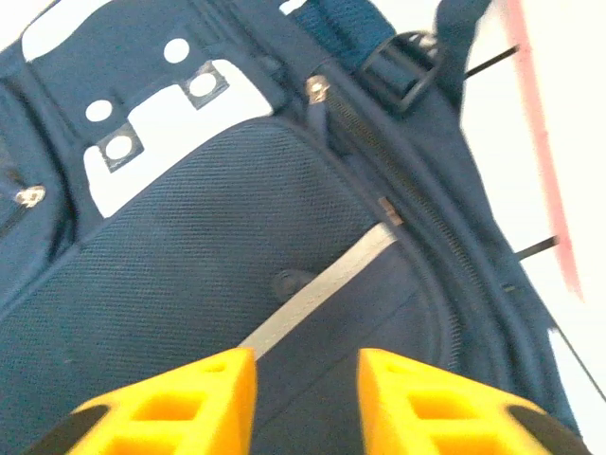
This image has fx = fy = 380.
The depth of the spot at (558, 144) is 6.0 inches.
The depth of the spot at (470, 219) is 6.2 inches.
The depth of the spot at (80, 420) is 2.4 inches.
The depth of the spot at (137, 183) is 7.9 inches.
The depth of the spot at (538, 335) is 5.8 inches.
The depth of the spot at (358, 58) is 7.5 inches.
